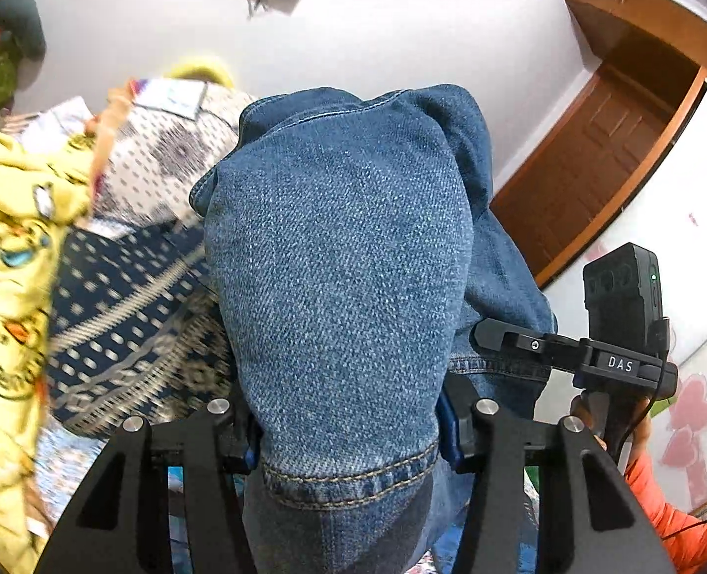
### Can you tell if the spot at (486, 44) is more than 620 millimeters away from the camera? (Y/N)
Y

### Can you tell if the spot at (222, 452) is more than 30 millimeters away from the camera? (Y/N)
Y

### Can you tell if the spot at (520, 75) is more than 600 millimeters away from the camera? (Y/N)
Y

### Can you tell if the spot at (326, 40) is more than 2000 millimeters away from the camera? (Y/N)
N

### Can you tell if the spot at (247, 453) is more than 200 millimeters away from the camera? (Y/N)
N

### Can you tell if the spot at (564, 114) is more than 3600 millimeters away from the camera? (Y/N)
N

